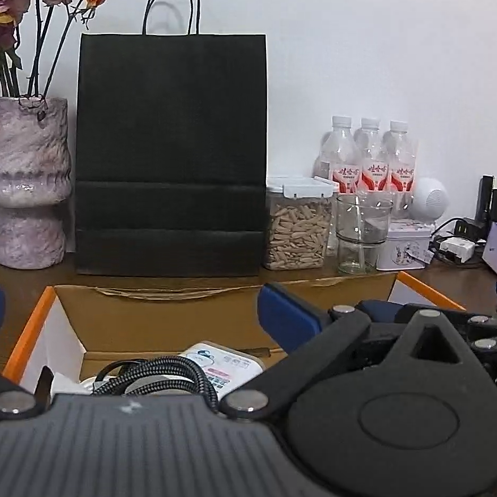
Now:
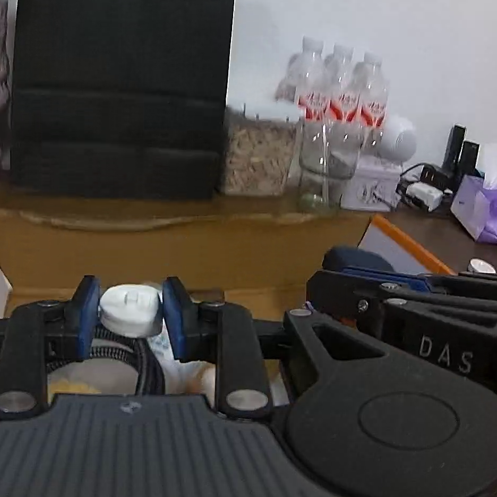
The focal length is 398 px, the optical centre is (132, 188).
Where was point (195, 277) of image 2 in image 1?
[247, 339]
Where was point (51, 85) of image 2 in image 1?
[111, 177]
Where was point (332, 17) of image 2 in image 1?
[357, 93]
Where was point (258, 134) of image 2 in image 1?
[297, 211]
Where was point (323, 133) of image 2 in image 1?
[357, 203]
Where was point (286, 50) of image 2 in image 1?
[318, 130]
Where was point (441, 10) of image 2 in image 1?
[458, 67]
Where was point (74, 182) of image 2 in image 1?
[134, 264]
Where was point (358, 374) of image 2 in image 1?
on the gripper
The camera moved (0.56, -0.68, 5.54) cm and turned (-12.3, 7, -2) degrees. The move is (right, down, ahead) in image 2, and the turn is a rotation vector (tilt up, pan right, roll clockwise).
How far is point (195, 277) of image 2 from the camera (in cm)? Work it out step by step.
Match in image 1: (247, 339)
Lens distortion: too large to triangulate
Depth by eye ≈ 29.7 cm
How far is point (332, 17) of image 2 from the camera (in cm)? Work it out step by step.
Match in image 1: (357, 93)
Lens distortion: too large to triangulate
Depth by eye ≈ 53.0 cm
